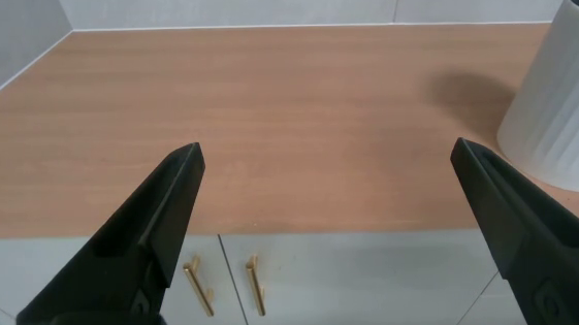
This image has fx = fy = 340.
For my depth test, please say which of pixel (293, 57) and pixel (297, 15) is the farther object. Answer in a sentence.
Of pixel (293, 57) and pixel (297, 15), the more distant from the viewpoint is pixel (297, 15).
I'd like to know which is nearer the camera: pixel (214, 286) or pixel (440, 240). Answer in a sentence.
From the camera's viewpoint, the closer of pixel (214, 286) and pixel (440, 240) is pixel (440, 240).
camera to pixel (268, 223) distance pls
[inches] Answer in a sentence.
The camera sees pixel (268, 223) at a depth of 14.9 in.
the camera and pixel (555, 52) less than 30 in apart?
Yes
